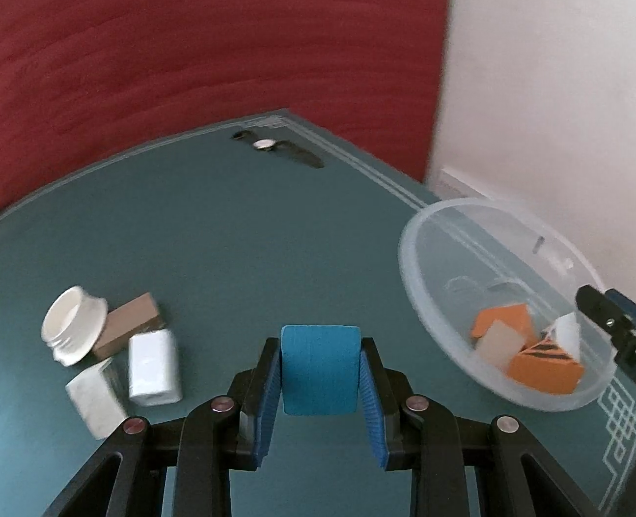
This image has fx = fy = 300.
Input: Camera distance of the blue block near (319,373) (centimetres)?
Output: 10.9 cm.
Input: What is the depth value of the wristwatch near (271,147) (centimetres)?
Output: 41.9 cm.
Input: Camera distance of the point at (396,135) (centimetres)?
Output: 78.7 cm.
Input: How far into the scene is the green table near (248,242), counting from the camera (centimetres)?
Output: 27.4 cm.
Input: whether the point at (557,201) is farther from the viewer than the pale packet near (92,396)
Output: Yes.
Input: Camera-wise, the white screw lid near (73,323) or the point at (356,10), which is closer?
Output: The white screw lid near (73,323).
